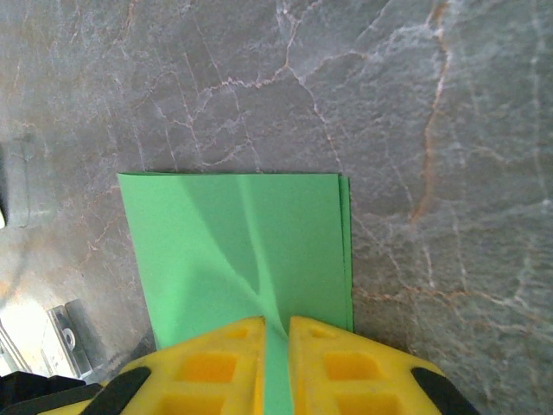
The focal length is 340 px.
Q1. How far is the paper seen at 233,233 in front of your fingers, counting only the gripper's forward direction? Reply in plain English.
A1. In the gripper's forward direction, the gap from the tips to the paper seen at 233,233 measures 16 millimeters.

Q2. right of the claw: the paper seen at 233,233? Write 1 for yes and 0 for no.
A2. 0

